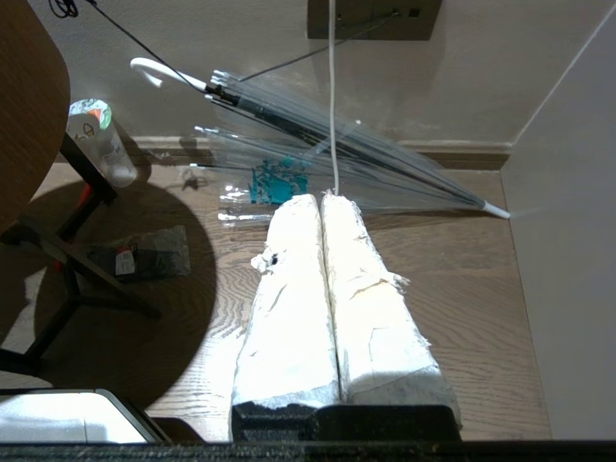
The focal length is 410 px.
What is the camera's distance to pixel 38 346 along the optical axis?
0.677 meters

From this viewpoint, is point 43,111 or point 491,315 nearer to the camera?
point 43,111

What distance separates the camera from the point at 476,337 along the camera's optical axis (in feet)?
2.463

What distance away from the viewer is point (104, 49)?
2.047ft

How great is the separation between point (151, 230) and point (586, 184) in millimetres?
753

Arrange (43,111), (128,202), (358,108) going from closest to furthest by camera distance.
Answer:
(43,111), (358,108), (128,202)

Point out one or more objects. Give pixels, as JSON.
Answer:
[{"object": "clear umbrella", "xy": [368, 158]}]

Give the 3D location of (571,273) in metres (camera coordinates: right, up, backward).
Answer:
(0.398, -0.064, -0.641)

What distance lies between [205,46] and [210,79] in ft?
0.165

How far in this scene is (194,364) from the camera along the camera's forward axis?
27.93 inches

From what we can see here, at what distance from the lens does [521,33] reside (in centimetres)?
59.5

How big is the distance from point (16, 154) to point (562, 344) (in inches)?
29.89

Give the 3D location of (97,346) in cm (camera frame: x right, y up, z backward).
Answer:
(-38.0, -20.9, -71.8)

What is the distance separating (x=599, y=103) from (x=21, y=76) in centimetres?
68.6

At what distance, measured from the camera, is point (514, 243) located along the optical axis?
822 mm

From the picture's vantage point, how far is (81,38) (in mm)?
604

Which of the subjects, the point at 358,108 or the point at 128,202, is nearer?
the point at 358,108

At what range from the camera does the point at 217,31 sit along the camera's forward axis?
1.954ft
